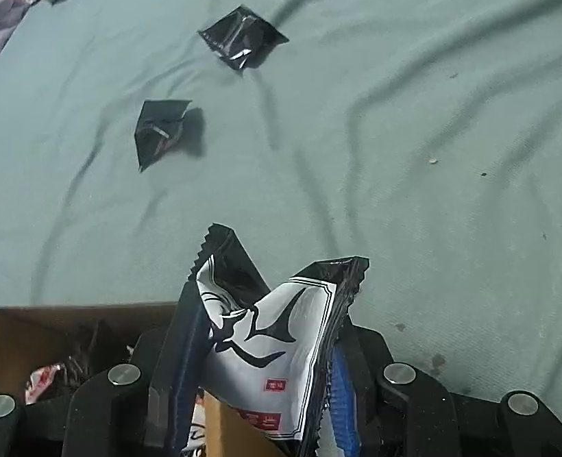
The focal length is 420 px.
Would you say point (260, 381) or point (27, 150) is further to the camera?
point (27, 150)

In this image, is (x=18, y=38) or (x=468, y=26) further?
(x=18, y=38)

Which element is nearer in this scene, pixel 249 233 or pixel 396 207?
pixel 396 207

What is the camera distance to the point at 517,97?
0.23m

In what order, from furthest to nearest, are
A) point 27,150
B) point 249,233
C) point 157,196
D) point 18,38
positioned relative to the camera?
1. point 18,38
2. point 27,150
3. point 157,196
4. point 249,233

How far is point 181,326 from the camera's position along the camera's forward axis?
0.300 ft

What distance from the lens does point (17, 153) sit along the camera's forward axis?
1.432ft

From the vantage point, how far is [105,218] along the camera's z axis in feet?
1.05

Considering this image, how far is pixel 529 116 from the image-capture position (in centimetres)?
22.5

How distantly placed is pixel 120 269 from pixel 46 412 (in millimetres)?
236

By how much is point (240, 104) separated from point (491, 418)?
29.3cm

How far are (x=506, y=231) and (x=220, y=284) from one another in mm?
170

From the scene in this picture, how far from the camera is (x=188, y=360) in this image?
84 millimetres

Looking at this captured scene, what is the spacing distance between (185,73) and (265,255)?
21.1 cm

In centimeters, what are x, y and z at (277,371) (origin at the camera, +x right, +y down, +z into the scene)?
(-0.1, 3.4, 9.8)

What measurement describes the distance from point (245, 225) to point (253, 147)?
61mm

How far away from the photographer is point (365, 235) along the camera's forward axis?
0.24 m

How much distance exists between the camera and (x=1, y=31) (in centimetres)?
75.9

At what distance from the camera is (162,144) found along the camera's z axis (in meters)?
0.32

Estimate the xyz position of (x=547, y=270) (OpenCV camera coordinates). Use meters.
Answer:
(0.139, 0.025, 0.191)

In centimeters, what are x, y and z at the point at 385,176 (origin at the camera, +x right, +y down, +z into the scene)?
(6.2, -3.0, 24.8)

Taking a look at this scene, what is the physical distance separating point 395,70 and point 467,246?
137 millimetres

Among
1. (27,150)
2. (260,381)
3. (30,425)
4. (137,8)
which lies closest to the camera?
(30,425)
